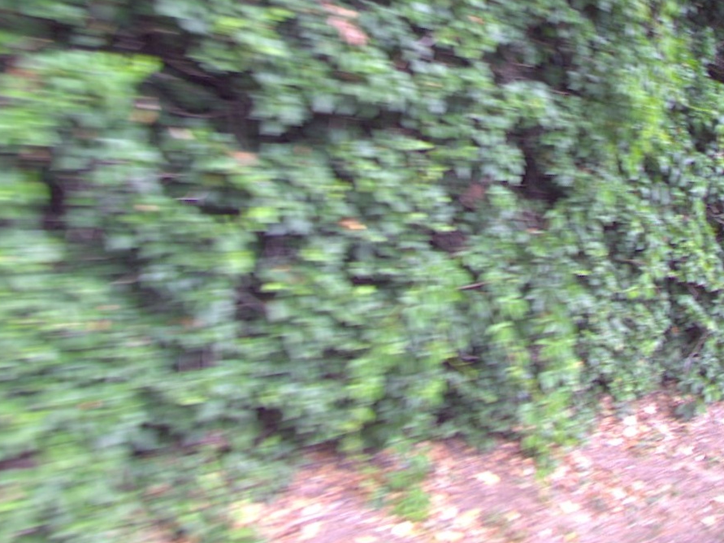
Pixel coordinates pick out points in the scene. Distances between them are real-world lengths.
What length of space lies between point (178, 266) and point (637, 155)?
10.7ft

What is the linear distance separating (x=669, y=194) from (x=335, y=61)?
2.99 m

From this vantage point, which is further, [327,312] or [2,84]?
[327,312]

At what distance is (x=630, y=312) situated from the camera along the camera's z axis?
197 inches

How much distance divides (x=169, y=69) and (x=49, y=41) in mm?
422

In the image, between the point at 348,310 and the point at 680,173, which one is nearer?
the point at 348,310

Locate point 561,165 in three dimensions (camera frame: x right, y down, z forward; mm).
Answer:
(990, -507, 3971)

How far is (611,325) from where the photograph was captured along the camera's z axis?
15.9 feet

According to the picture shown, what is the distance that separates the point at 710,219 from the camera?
5.93 meters

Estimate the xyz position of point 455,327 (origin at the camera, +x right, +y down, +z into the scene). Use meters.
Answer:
(0.44, 0.25, 3.79)

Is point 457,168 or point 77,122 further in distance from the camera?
point 457,168

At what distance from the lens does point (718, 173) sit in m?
5.46

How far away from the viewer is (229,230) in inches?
109

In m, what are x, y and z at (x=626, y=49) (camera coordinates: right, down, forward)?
(1.31, -1.05, 3.93)

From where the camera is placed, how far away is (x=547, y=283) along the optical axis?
4.01 metres

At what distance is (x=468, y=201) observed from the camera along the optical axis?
12.9 ft

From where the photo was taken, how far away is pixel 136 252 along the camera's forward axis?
2.77 meters

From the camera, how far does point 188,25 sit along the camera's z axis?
2574 mm

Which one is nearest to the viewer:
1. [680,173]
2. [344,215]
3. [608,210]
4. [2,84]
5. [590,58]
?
[2,84]

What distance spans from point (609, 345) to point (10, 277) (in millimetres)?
3615

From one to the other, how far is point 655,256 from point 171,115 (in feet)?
9.77

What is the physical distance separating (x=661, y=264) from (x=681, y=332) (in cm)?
71

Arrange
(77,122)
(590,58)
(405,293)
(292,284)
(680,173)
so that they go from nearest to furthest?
(77,122) → (292,284) → (405,293) → (590,58) → (680,173)
